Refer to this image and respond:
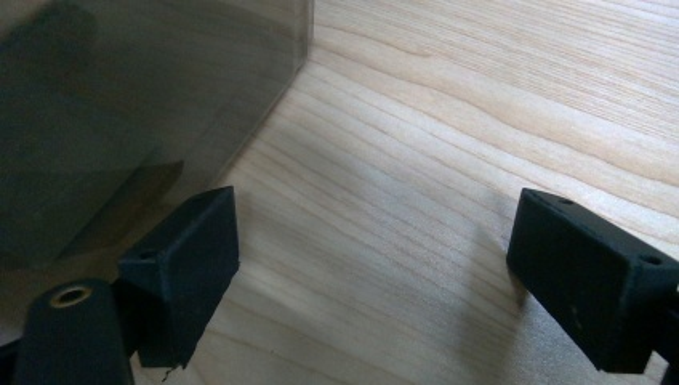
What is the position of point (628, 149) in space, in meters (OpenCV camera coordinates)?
(0.100, -0.014, 0.119)

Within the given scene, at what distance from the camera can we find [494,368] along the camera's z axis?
88 millimetres

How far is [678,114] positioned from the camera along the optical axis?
0.126m

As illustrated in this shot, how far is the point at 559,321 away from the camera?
7.3 centimetres

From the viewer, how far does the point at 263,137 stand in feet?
0.401

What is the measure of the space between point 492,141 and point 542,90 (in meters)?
0.034

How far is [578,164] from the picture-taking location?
116 millimetres

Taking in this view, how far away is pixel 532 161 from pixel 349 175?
6.2 centimetres

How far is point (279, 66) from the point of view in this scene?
0.121 m

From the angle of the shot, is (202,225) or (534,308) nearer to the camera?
(202,225)

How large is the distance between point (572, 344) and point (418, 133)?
76 millimetres

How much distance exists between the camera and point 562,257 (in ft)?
0.238

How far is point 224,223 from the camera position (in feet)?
0.269

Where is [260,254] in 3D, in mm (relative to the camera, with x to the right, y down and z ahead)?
(-23, 18, 102)

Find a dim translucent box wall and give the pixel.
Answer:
(144, 103)

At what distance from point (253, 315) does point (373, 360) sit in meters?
0.034

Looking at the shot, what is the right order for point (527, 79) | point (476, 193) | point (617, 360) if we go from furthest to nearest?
point (527, 79) > point (476, 193) > point (617, 360)

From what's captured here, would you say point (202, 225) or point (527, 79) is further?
point (527, 79)
